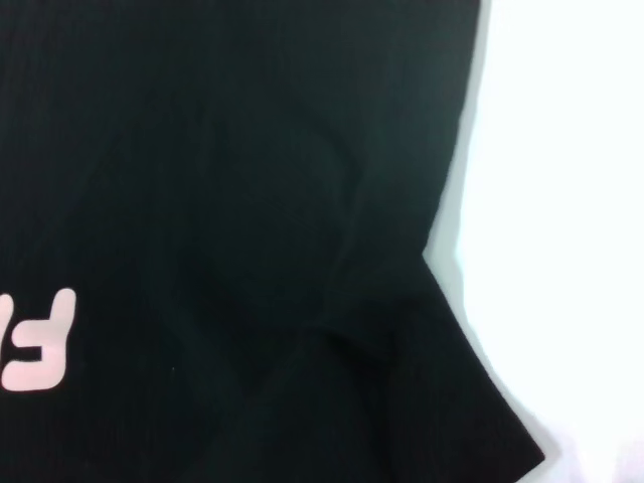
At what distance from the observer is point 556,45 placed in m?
0.258

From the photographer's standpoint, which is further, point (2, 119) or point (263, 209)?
point (2, 119)

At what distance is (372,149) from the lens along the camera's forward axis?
0.263m

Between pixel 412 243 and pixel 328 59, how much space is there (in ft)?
0.343

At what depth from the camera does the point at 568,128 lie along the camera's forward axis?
24.3 centimetres

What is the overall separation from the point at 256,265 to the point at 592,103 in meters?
0.151

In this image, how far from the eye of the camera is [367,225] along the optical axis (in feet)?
0.820

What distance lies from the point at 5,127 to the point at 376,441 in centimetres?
27.1

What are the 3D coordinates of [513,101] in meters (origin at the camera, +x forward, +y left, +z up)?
(0.254, -0.077, 0.059)

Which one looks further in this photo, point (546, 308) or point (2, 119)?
point (2, 119)

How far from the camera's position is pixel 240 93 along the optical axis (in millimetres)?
299

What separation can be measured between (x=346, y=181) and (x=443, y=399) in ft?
0.326

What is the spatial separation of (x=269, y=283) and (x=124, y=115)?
0.132 m

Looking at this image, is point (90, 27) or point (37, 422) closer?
point (37, 422)

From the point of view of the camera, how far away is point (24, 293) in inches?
11.64

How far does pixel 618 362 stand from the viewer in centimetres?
20.7

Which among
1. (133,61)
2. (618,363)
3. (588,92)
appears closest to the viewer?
(618,363)

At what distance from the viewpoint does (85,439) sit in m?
0.256

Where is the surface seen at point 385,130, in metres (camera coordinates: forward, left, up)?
(0.265, -0.025, 0.049)

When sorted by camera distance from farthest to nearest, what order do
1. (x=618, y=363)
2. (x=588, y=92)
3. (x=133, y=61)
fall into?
(x=133, y=61) → (x=588, y=92) → (x=618, y=363)

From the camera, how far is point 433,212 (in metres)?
0.244

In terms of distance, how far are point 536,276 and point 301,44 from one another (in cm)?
15.9

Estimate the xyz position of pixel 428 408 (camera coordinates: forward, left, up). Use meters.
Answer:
(0.216, -0.035, -0.058)
